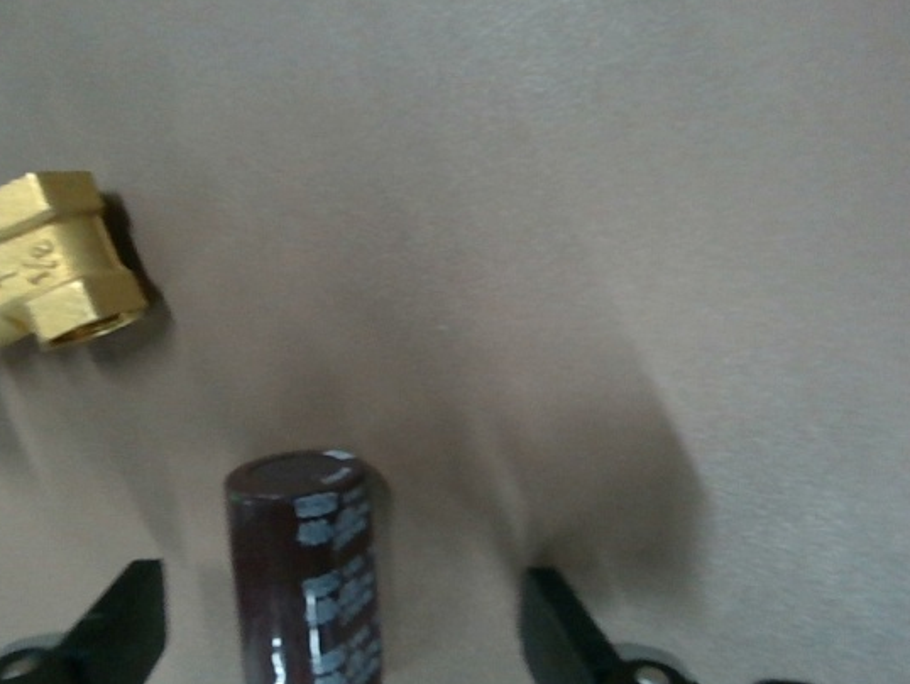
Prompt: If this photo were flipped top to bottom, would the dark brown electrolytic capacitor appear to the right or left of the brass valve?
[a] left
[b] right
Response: b

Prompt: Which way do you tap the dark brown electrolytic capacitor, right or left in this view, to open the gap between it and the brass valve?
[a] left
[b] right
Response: b

